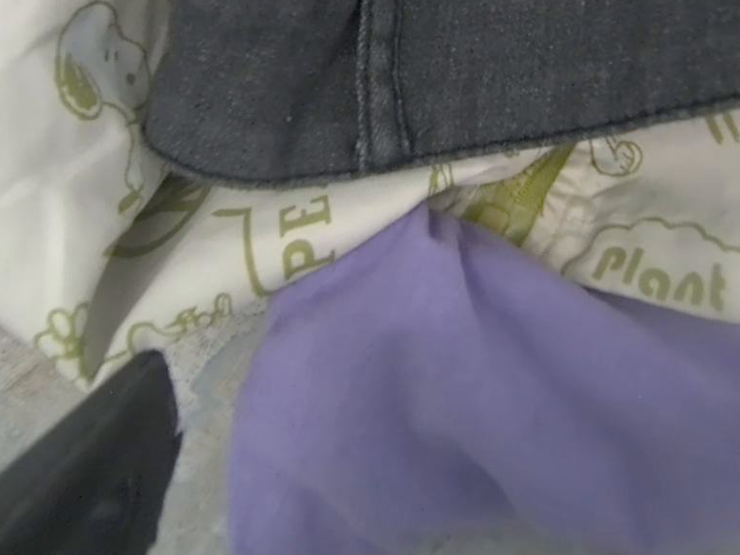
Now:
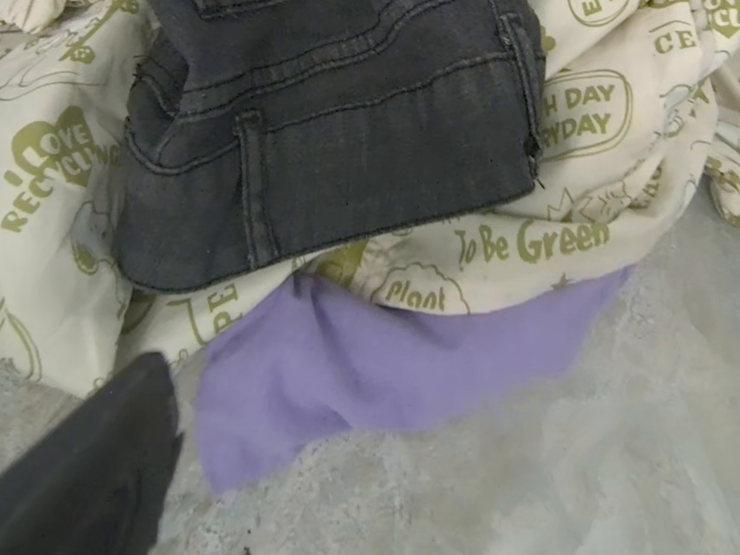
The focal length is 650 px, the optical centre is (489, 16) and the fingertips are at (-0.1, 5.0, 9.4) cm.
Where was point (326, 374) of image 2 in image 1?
[482, 393]
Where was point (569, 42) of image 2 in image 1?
out of view
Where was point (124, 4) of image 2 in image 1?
out of view
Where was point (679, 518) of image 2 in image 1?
out of view
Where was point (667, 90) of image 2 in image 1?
out of view
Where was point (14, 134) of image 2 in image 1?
out of view
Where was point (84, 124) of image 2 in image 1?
out of view
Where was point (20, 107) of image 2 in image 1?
out of view
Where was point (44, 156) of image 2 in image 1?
out of view
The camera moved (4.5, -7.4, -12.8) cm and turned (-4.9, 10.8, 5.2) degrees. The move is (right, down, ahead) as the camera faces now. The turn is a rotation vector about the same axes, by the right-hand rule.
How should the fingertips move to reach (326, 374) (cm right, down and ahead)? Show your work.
Match in image 1: (482, 393)
Lens distortion: small
Without the rotation = (482, 393) rotated by (4.9, -10.8, -5.2) degrees = (392, 331)
Parallax in x = 392 - 326 = 66 px
Pixels from centre = 392 - 489 = -97 px
Depth = (focal length × move right - pixels from centre × move ahead) / parallax = (650 × 4.5 - (-97) × (-12.8)) / 66 = (2925 - 1241.6) / 66 = 1683.4 / 66 = 25.5 cm
Right of the camera ≈ -6.3 cm
Down from the camera ≈ 13.2 cm
Offset = (right, down, depth) - fingertips = (-6.3, 13.2, 25.5) - (-0.1, 5.0, 9.4) = (-6.2, 8.2, 16.1) cm
Between the fingers? no
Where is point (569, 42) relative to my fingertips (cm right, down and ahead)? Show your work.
Match in image 1: out of view, so can't triangulate
Depth ≈ 29.8 cm
Right of the camera = (x - centre x) × depth / focal length = (569 - 489) × 29.8 / 650 = 3.7 cm
Down from the camera = (y - centre y) × depth / focal length = (42 - 16) × 29.8 / 650 = 1.2 cm
Offset = (right, down, depth) - fingertips = (3.7, 1.2, 29.8) - (-0.1, 5.0, 9.4) = (3.8, -3.8, 20.4) cm
Between the fingers? no
